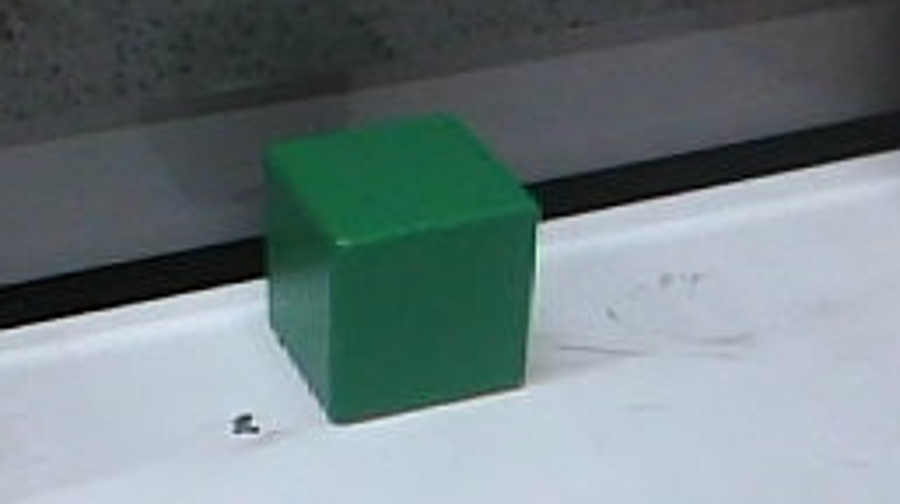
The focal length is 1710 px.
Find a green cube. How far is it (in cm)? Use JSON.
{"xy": [404, 225], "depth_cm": 36.9}
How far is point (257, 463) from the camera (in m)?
0.381
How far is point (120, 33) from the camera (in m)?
0.391
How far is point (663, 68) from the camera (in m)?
0.451
